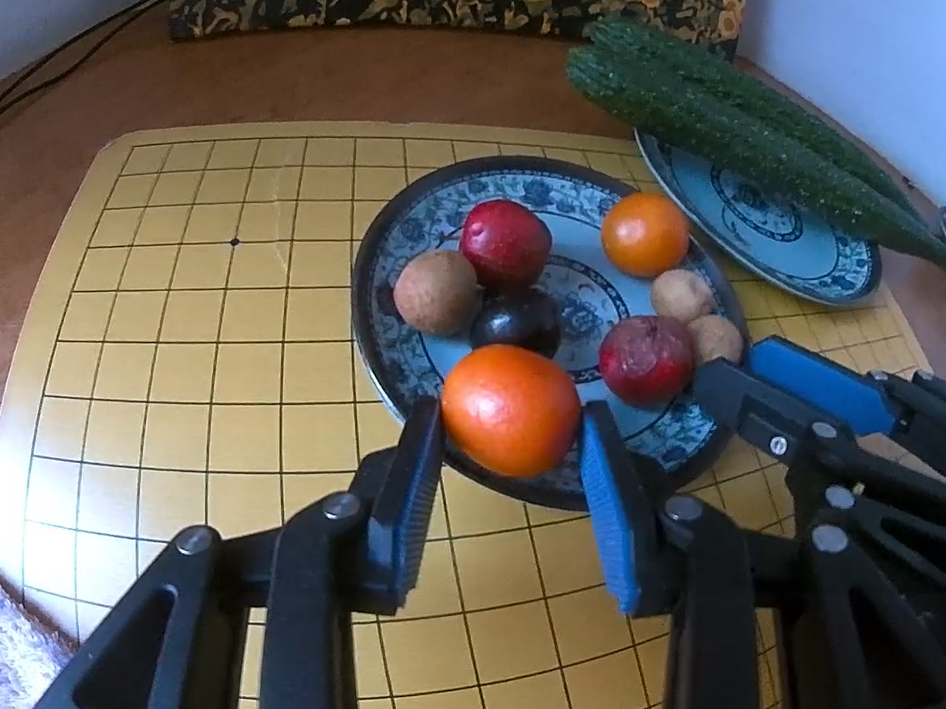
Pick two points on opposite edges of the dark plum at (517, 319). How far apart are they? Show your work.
True size ~ 2.6 cm
Endpoints: (478, 315), (560, 325)
Size in pixels = sqrt((560 - 478)**2 + (325 - 315)**2) = 83 px
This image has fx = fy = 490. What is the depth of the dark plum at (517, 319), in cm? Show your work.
Depth = focal length * true size / size in pixels = 490 * 2.6 / 83 = 15.3 cm
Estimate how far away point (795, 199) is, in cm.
24.2
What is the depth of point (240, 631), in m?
0.059
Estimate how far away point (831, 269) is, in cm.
24.3
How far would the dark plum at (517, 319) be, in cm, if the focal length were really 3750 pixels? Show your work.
Depth = focal length * true size / size in pixels = 3750 * 2.6 / 83 = 117.5 cm
